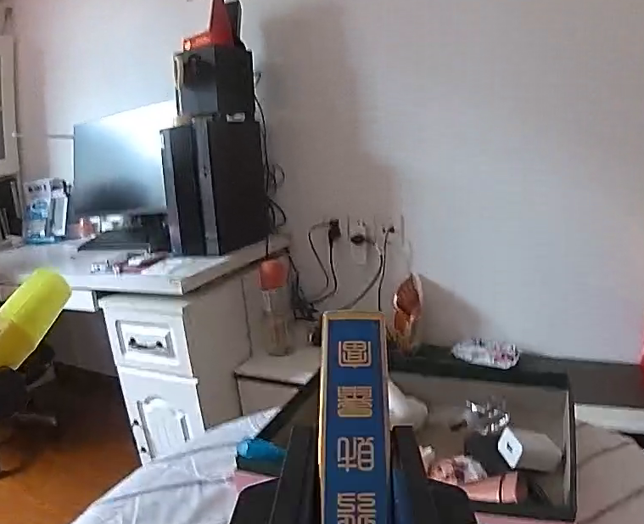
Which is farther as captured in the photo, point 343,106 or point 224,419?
point 343,106

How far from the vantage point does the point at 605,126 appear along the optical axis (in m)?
1.21

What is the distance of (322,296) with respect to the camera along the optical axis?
1.64 meters

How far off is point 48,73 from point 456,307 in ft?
6.48

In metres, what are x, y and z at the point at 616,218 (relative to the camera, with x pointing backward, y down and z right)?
(-1.244, -0.131, 0.783)

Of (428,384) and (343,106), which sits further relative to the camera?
(343,106)

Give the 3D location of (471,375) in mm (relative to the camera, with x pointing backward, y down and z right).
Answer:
(-550, 124, 164)

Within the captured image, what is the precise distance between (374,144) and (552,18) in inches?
24.87

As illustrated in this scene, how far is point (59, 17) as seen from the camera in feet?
6.36

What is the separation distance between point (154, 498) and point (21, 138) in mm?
2334

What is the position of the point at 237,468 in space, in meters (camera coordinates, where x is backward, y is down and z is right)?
(-0.412, 0.172, -0.073)

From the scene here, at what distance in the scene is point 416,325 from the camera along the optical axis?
1.47m

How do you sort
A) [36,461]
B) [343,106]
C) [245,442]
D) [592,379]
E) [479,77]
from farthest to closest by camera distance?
[36,461] > [343,106] > [479,77] > [592,379] > [245,442]

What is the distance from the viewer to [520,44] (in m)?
1.26

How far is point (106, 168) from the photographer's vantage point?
1727mm

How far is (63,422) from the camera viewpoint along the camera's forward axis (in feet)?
6.33

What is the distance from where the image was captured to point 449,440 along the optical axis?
49.7 centimetres

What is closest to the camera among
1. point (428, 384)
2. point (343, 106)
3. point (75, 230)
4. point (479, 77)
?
point (428, 384)

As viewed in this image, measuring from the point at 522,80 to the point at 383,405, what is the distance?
1388 mm

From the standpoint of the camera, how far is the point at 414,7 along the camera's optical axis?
135.5cm

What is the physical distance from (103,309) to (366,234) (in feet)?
2.56

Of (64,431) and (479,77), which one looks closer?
(479,77)

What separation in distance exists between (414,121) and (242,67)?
51.8cm
